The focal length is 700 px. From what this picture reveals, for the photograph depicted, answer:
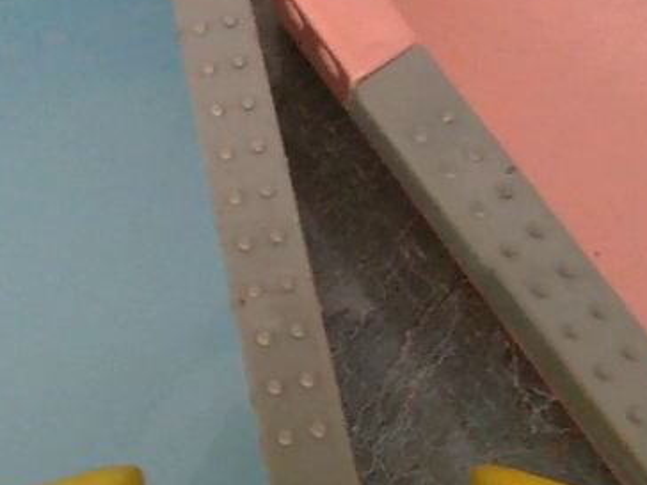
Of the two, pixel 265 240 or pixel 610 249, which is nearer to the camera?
pixel 265 240

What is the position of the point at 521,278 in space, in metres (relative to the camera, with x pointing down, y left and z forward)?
(0.005, -0.026, 0.090)

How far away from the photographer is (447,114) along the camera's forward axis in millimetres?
94

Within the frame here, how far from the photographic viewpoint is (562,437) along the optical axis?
16.8cm

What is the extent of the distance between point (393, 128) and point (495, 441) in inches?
4.04

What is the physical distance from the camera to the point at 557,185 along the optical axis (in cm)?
17.8

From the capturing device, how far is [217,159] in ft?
0.308

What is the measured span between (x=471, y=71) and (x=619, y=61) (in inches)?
1.54

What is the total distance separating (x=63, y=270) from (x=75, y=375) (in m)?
0.027

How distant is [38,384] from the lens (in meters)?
0.169

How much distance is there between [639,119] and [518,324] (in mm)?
110

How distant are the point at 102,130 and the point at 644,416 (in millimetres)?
146

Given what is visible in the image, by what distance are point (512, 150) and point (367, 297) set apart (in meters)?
0.053

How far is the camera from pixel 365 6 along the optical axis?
0.316ft

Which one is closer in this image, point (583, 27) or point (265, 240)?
point (265, 240)

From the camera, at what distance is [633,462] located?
88 mm

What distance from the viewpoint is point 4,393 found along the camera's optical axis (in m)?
0.169

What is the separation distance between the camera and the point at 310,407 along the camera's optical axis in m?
0.088

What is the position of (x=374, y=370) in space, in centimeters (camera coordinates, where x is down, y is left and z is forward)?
(3.1, -1.2, 17.1)

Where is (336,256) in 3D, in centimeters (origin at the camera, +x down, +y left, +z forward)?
(0.4, -0.3, 17.6)

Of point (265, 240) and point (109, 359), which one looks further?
point (109, 359)
